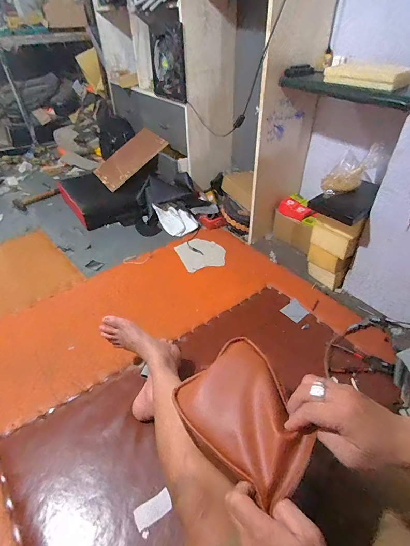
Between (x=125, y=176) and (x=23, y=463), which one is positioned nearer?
(x=23, y=463)

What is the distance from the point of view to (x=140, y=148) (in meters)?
1.632

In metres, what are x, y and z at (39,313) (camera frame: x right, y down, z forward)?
(-0.596, 0.146, 1.088)

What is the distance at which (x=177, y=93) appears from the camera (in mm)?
1342

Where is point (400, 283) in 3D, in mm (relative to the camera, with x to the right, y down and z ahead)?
(631, 33, 976)

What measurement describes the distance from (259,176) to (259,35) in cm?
56.9

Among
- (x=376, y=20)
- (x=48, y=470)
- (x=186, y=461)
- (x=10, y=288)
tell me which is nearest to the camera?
(x=186, y=461)

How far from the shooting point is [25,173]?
1930mm

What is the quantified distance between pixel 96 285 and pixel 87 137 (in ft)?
4.336

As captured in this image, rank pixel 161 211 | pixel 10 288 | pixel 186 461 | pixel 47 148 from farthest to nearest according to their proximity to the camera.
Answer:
pixel 47 148 → pixel 161 211 → pixel 10 288 → pixel 186 461

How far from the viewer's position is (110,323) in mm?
848

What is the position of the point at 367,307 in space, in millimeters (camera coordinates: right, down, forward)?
(580, 125, 1080)

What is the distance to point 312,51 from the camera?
104.9cm

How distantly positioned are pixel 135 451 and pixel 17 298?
2.606 ft

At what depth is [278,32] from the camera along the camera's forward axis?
3.374ft

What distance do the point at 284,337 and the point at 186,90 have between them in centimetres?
112.2

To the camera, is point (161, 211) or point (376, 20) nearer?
point (376, 20)

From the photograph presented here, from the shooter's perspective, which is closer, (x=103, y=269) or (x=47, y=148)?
(x=103, y=269)

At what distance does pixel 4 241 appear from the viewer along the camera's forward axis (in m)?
1.438

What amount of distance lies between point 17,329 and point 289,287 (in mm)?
981

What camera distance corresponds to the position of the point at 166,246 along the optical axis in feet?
4.549

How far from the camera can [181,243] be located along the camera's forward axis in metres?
1.381

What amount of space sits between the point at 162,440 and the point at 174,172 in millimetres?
1240
